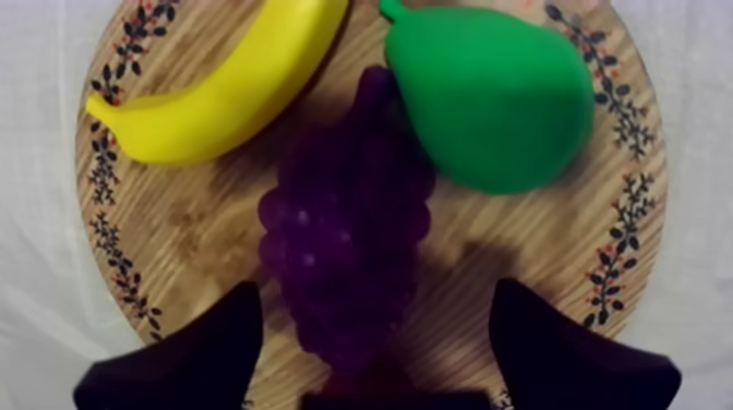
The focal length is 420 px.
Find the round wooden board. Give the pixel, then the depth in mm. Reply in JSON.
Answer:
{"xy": [196, 234], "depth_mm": 222}

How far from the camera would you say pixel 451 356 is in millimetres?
224

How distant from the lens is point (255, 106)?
0.16m

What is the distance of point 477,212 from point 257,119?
0.358 ft

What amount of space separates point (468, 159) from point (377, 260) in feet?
0.16

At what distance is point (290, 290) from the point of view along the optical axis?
0.531ft

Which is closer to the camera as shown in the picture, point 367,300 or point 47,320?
point 367,300

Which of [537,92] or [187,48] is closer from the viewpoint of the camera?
[537,92]

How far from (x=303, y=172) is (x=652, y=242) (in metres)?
0.17

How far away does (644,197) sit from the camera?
17.3 centimetres

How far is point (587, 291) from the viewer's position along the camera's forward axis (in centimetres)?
19.4

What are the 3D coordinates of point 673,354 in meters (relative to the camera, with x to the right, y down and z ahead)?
(0.199, 0.095, 0.207)

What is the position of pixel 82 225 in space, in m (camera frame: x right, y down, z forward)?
(-0.192, 0.011, 0.238)

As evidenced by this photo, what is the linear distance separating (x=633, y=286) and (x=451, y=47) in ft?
0.52

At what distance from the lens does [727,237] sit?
18.1cm

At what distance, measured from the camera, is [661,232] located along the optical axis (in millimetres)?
175

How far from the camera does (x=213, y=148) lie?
17.3 cm

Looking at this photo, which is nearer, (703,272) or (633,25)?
(633,25)
